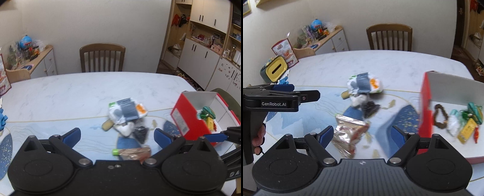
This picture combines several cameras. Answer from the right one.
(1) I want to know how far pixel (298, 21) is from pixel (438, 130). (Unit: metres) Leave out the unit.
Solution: 1.382
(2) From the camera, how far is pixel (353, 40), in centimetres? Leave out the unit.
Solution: 119.7
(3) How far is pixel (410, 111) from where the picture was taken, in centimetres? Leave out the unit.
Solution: 30.8
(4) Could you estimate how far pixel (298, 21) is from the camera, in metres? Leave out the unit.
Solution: 0.818
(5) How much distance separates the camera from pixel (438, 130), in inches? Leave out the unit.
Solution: 9.8
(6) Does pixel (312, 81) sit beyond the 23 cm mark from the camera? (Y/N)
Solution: Y
